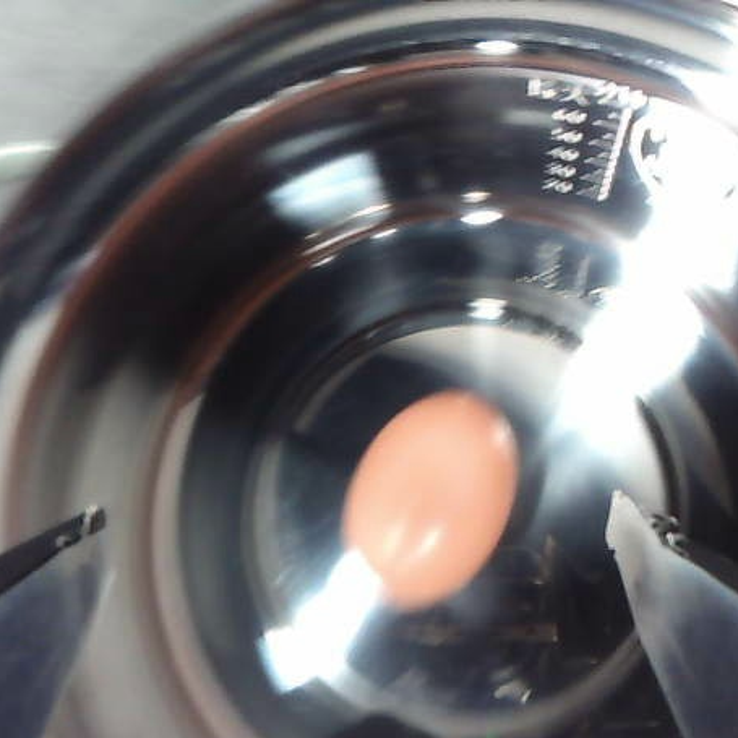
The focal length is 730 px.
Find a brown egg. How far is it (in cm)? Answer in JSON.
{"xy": [430, 495], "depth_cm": 18.8}
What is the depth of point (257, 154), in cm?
20.4
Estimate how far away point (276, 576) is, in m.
0.243
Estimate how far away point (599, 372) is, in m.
0.253
